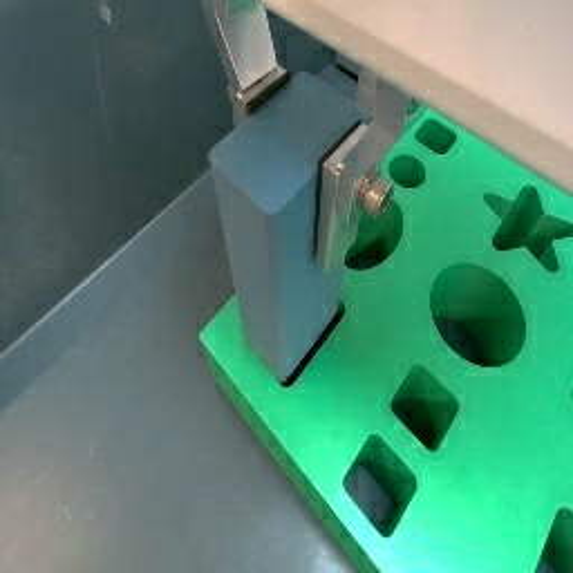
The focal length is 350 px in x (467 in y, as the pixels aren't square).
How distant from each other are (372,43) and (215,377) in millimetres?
184

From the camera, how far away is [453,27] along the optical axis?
0.065 m

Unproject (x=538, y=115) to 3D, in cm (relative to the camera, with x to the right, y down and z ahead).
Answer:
(4.5, -2.3, 6.1)

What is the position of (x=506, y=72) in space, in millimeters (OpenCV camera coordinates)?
(41, -29, 62)

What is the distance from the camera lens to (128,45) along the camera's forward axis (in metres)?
0.255

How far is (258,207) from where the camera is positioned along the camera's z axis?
0.367 feet

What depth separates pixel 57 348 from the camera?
259 millimetres

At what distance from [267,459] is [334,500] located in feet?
0.220

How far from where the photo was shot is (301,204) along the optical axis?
117mm

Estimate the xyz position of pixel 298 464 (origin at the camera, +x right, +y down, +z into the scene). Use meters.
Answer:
(0.009, 0.066, 0.172)

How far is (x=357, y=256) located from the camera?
277mm

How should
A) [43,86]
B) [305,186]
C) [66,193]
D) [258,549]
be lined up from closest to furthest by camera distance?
[305,186]
[258,549]
[43,86]
[66,193]

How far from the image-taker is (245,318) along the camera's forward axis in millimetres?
174

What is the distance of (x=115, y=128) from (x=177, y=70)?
0.063 m

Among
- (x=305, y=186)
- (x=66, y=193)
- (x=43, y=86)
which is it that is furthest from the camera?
(x=66, y=193)

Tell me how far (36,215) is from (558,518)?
0.339 m

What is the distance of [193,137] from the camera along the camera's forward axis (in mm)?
315

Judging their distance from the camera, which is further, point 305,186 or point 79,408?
point 79,408

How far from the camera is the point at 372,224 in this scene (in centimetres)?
26.3

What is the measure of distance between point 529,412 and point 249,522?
6.28 inches

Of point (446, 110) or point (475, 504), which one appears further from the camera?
point (475, 504)

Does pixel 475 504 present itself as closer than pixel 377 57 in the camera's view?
No

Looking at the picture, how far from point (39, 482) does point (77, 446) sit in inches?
1.00
